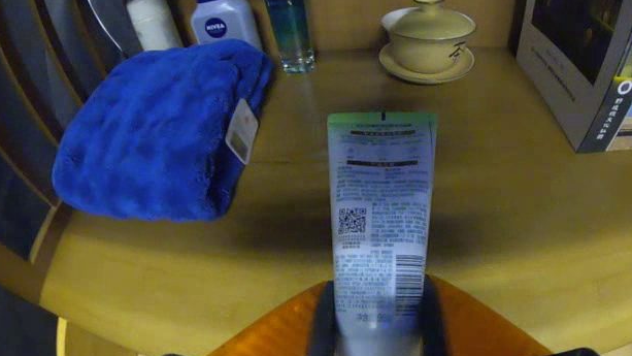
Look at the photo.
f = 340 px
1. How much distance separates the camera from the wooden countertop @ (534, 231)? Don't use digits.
Eighteen centimetres
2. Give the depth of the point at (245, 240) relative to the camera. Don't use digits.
Twenty-three centimetres
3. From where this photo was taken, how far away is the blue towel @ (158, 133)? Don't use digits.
Twenty-three centimetres
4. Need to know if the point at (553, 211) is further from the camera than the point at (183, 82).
Nope
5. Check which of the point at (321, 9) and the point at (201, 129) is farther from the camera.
The point at (321, 9)
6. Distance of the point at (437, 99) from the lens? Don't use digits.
Twenty-nine centimetres
